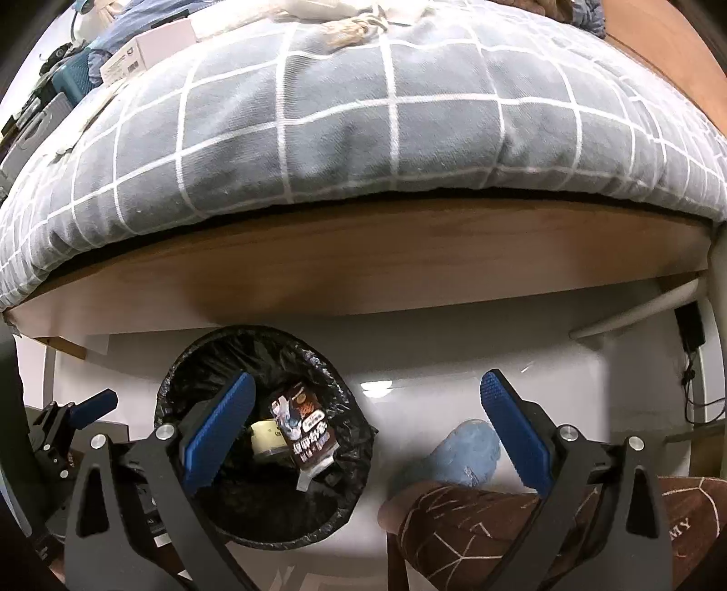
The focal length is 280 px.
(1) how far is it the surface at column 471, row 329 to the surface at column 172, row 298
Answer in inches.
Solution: 20.5 inches
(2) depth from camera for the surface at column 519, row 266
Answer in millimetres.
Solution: 238 millimetres
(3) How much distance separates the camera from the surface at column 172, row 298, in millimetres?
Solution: 232 millimetres
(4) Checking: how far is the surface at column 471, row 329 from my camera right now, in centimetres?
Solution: 55.0 centimetres
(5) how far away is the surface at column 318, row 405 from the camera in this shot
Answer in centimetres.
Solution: 44.2 centimetres
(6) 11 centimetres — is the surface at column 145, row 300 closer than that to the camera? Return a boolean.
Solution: false
